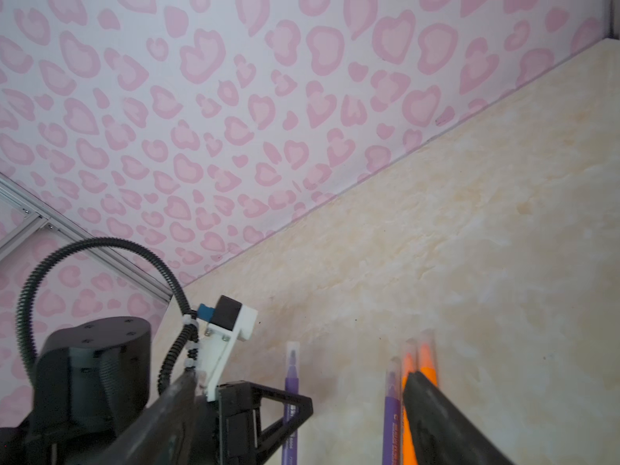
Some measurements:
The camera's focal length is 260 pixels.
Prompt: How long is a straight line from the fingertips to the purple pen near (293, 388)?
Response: It's 22.0 centimeters.

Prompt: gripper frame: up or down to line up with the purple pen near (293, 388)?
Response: The gripper should go down.

